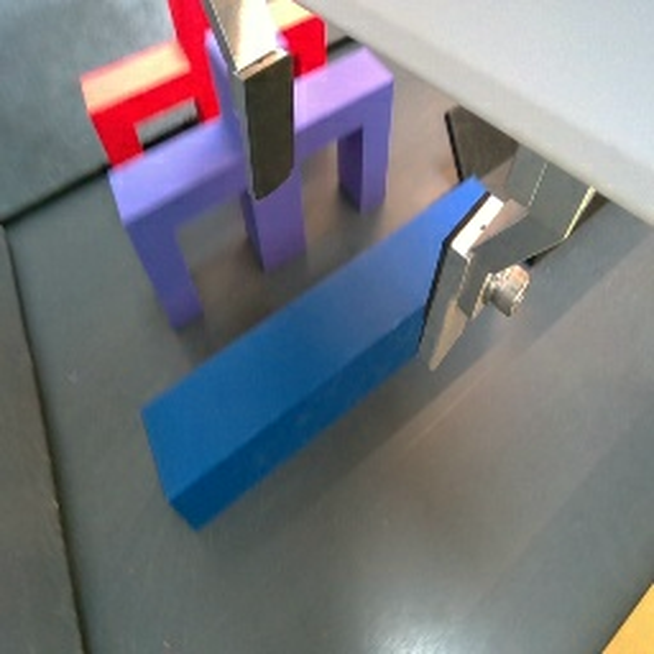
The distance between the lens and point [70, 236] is 28.0cm.
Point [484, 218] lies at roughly 11.7cm from the camera.
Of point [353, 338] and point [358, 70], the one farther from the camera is point [358, 70].
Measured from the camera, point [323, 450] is 20.2cm away.
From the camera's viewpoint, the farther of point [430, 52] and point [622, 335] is point [622, 335].
